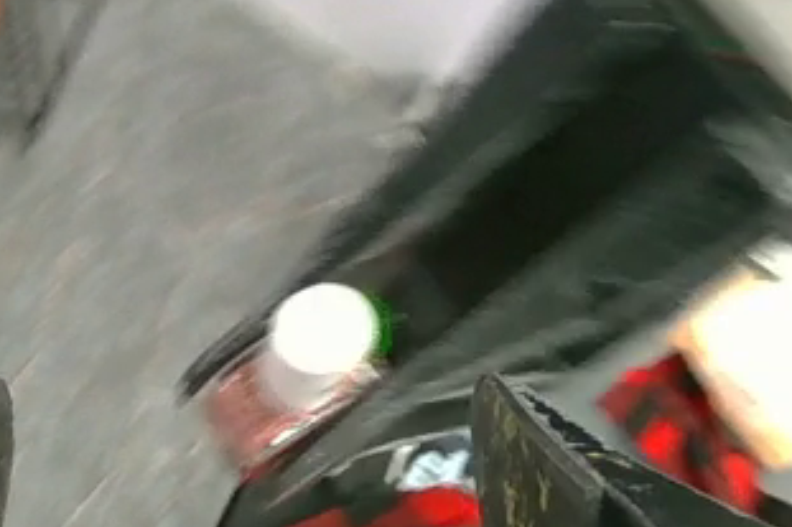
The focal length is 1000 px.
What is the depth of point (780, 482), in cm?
79.4
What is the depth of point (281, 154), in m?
0.735
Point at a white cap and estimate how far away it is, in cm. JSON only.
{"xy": [327, 327], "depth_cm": 17.4}
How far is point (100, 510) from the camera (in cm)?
53.7
